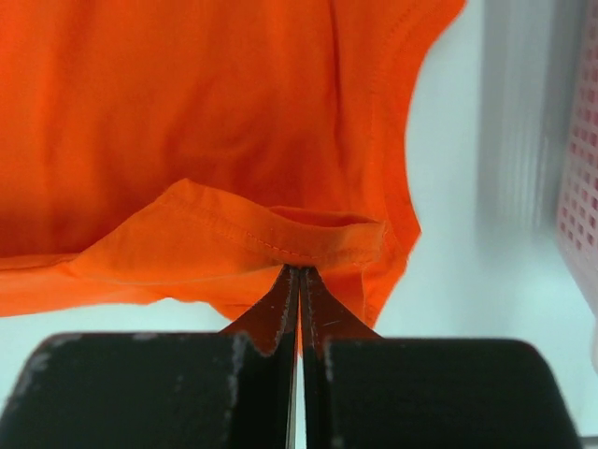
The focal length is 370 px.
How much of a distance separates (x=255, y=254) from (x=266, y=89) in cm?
12.3

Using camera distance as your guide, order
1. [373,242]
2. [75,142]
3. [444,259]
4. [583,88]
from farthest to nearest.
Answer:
1. [444,259]
2. [75,142]
3. [583,88]
4. [373,242]

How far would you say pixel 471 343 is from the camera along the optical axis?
34 mm

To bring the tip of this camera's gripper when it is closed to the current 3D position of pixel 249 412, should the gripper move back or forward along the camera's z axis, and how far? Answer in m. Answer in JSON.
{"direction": "back", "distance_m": 0.104}

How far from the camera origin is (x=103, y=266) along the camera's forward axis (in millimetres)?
196

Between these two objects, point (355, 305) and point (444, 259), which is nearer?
point (355, 305)

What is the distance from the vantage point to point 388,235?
0.259 m

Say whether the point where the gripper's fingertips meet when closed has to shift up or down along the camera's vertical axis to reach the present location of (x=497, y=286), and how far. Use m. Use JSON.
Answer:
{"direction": "down", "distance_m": 0.030}

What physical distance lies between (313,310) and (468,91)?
203 mm

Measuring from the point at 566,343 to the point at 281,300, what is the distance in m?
0.316

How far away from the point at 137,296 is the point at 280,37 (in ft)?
0.620

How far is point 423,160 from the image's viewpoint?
0.250m

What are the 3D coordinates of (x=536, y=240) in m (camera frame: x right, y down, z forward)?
(0.172, 0.010, 0.267)

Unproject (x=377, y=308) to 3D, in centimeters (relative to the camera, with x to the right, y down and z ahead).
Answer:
(5.7, 6.2, 27.9)

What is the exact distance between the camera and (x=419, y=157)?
0.250 metres

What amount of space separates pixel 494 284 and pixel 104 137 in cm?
30.4

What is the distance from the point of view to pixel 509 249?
0.272 m

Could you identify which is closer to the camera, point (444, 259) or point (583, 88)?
point (583, 88)

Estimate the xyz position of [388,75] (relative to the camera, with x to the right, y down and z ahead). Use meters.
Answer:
(0.052, -0.093, 0.223)

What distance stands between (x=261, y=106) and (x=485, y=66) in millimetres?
142

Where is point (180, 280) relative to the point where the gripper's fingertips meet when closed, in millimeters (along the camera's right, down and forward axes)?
(-58, 9, 27)

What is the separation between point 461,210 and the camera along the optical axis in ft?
0.858

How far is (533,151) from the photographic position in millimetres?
243

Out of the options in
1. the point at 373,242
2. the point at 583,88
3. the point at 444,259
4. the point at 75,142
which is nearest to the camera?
the point at 373,242

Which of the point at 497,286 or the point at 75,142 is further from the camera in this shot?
the point at 497,286

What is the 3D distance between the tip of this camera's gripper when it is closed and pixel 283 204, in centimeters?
10.8

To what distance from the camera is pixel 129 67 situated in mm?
227
